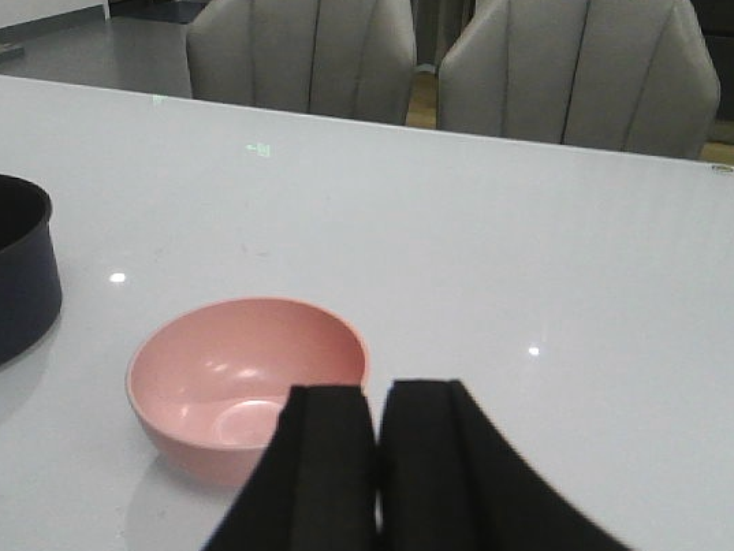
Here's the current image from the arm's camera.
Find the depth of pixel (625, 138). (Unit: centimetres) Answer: approx. 121.8 cm
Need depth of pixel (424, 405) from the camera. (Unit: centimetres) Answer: approx. 10.5 cm
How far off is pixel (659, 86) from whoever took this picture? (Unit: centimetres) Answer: approx. 115.4 cm
